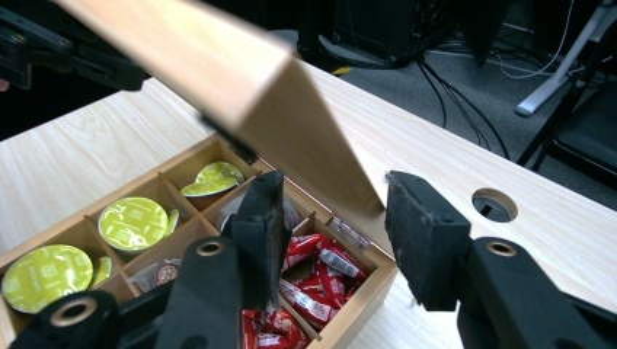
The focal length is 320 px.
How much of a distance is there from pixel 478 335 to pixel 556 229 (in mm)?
373

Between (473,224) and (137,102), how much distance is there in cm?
51.2

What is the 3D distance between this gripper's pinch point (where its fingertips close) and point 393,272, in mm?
149

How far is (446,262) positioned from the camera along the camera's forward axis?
7.1 centimetres

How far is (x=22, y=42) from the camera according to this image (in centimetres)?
18.4

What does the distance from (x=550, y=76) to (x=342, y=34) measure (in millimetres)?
1158

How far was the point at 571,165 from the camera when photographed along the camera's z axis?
0.776 metres

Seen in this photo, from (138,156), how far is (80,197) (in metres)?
0.083

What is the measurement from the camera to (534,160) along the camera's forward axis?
1188mm

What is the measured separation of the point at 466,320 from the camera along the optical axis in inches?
2.62

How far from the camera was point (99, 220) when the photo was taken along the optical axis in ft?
0.869

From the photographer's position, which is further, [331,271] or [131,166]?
[131,166]

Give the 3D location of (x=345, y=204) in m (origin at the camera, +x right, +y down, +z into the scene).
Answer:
(0.010, 0.008, 0.086)

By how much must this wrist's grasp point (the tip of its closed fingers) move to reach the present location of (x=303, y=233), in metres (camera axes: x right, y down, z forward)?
(-0.013, 0.043, 0.151)

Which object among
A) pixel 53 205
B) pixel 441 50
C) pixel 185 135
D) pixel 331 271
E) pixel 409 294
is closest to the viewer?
pixel 331 271

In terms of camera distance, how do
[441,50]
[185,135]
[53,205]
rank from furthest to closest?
1. [441,50]
2. [185,135]
3. [53,205]

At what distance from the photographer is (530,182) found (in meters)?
0.390

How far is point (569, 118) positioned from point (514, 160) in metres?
0.512

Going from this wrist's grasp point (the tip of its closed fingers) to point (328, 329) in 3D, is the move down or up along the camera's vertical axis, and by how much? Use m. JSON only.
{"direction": "down", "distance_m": 0.095}

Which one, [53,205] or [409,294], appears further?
[53,205]

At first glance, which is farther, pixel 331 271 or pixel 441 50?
pixel 441 50

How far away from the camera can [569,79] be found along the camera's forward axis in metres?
1.650

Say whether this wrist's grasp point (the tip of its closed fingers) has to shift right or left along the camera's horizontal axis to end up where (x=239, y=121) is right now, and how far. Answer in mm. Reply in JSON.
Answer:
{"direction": "left", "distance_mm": 19}

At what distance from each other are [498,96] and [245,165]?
1.671m

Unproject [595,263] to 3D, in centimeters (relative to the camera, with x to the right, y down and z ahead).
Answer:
(29.1, 9.1, 31.7)

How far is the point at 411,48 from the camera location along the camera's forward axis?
1.691 meters

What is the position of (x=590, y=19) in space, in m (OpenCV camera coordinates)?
(1.364, -0.749, 1.523)
